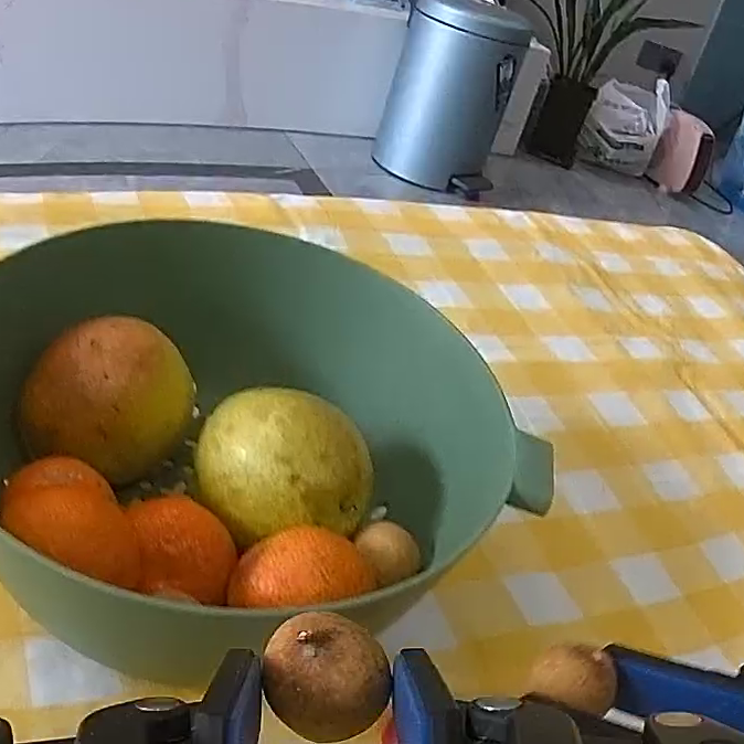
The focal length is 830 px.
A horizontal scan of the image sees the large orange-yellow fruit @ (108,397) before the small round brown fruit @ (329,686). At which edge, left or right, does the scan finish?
right
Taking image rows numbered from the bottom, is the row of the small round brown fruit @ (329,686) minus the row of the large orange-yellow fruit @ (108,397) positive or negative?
negative
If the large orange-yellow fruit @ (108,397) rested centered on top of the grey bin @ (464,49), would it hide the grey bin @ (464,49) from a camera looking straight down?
no
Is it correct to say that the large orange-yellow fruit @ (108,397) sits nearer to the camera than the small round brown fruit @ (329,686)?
no
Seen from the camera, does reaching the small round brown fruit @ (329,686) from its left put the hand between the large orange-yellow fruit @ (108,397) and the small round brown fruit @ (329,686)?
yes
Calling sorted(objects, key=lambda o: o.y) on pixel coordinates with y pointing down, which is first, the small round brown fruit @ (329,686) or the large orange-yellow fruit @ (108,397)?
the large orange-yellow fruit
